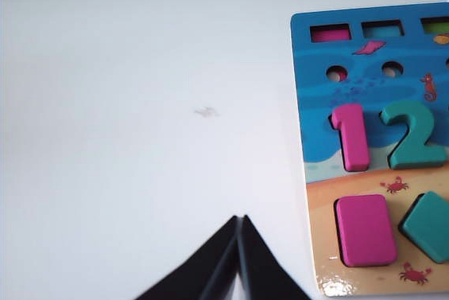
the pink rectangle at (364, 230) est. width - 27 millimetres.
